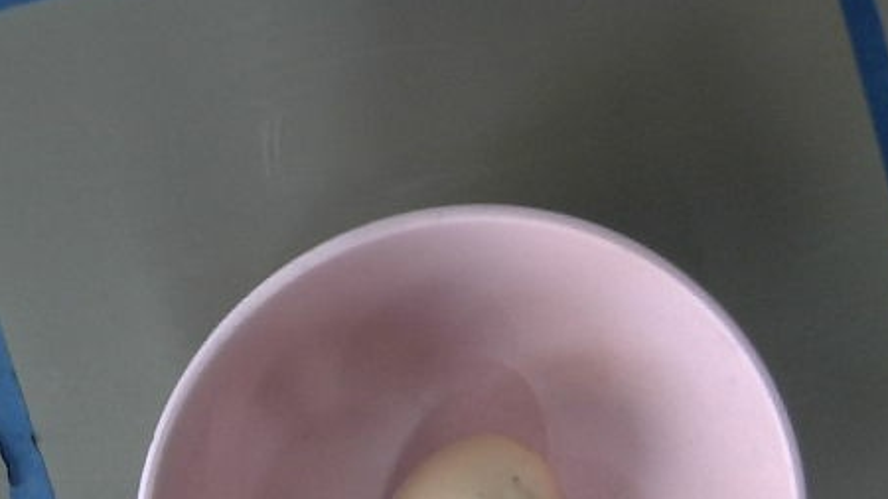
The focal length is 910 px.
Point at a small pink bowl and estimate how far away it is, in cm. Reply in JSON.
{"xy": [437, 326], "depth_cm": 22.0}
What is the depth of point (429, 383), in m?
0.23
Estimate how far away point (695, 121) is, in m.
0.24
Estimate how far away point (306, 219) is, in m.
0.23
